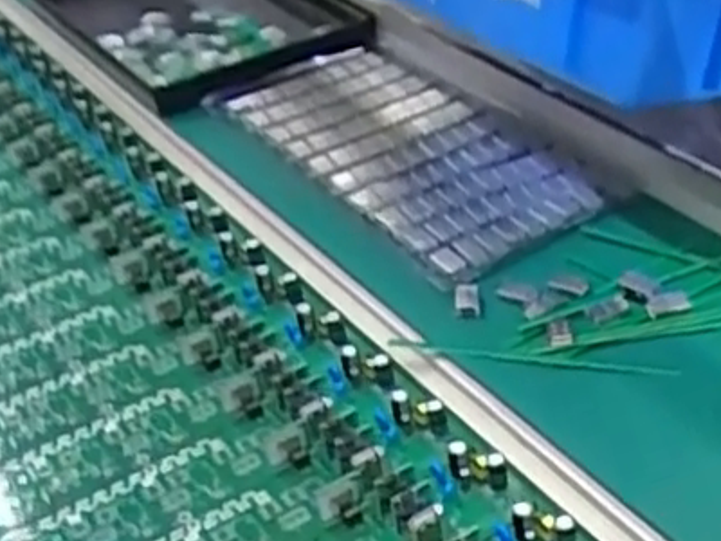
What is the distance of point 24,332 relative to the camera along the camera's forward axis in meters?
0.664

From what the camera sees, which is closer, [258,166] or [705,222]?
[705,222]

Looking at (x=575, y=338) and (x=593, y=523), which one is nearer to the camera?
(x=593, y=523)

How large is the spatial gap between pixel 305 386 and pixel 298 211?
7.43 inches

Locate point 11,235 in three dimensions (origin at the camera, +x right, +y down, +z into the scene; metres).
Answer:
(-0.233, -0.023, 0.768)

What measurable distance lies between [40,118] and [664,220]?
483mm

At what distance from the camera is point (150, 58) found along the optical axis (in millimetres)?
967

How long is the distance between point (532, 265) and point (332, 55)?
1.123ft

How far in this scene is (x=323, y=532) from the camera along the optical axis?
501 mm

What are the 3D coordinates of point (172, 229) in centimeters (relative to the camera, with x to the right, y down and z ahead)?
(-12.1, -2.6, 72.9)

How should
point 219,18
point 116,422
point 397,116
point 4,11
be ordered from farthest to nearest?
1. point 4,11
2. point 219,18
3. point 397,116
4. point 116,422

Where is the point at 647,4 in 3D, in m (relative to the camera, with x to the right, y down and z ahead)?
(0.146, -0.136, 0.557)

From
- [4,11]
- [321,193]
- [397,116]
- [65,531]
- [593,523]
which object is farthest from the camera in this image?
[4,11]

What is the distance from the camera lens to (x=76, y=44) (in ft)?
3.306

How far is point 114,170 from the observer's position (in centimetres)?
81.6

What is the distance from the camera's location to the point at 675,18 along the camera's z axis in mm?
557

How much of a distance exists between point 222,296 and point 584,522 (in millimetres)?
251

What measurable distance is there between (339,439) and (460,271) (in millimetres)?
142

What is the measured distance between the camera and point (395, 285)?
2.091 ft

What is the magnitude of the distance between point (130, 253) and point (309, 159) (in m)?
0.148

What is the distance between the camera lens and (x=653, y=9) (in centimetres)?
55.7

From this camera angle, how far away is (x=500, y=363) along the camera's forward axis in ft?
1.873
